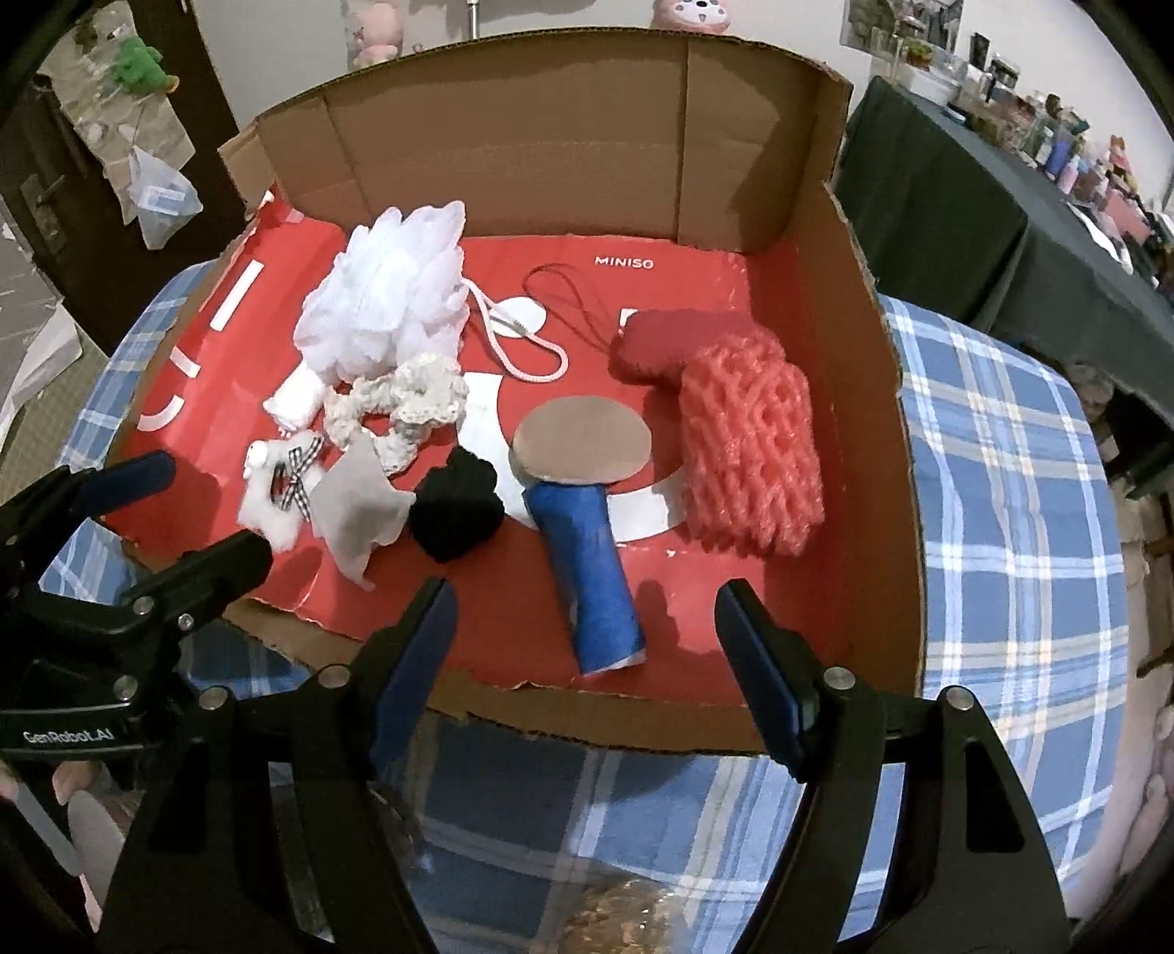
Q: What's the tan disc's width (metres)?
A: 0.054m.
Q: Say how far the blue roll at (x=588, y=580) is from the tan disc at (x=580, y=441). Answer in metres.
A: 0.053m.
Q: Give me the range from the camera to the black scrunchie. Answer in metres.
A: 0.156m.
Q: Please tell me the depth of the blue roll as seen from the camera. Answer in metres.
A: 0.153m.
